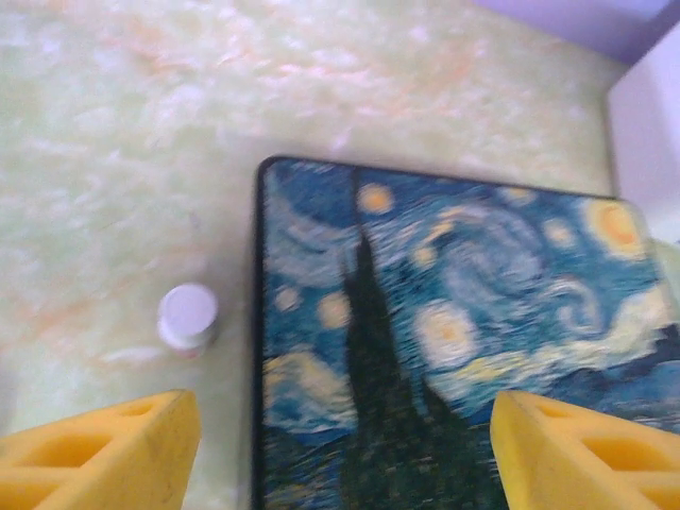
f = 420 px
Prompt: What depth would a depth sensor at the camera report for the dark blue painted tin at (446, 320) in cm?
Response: approximately 19.5 cm

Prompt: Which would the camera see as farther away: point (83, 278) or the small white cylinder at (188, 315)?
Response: point (83, 278)

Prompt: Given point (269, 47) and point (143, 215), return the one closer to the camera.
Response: point (143, 215)

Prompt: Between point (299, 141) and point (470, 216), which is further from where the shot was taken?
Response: point (299, 141)

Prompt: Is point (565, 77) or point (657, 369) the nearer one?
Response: point (657, 369)

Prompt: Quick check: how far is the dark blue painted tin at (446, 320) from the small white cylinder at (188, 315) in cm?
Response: approximately 12.1 cm

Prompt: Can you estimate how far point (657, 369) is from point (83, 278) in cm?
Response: approximately 31.9 cm

